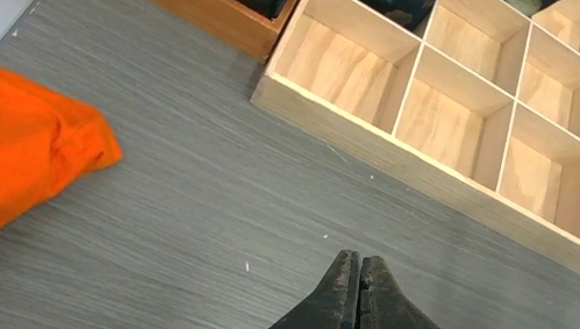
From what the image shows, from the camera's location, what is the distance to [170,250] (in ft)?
1.218

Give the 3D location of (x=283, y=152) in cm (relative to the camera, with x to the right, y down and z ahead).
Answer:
(-0.4, -0.9, 42.5)

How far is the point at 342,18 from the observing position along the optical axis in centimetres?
46.6

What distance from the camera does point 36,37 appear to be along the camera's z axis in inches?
15.77

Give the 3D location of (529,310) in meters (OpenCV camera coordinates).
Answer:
(0.227, 0.139, 0.441)

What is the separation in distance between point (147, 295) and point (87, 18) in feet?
0.714

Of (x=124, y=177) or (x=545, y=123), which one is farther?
(x=545, y=123)

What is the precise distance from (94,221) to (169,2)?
184 millimetres

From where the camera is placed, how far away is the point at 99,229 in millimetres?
364

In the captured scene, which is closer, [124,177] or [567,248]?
[124,177]

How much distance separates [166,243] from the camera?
1.222 feet

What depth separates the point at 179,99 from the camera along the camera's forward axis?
41.7cm

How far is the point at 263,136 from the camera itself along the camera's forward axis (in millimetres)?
426

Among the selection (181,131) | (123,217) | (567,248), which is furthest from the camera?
(567,248)

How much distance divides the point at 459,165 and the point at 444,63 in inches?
3.85

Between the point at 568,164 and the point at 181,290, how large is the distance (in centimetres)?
41.1

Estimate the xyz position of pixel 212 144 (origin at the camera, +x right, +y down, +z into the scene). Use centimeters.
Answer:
(-5.9, -1.5, 41.0)

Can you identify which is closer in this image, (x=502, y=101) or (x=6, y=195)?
(x=6, y=195)

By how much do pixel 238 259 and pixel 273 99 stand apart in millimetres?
130

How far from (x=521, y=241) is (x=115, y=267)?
1.174 feet

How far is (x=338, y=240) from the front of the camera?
1.349 ft

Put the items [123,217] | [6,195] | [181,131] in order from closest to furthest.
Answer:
[6,195] < [123,217] < [181,131]

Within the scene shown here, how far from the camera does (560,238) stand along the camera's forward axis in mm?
429
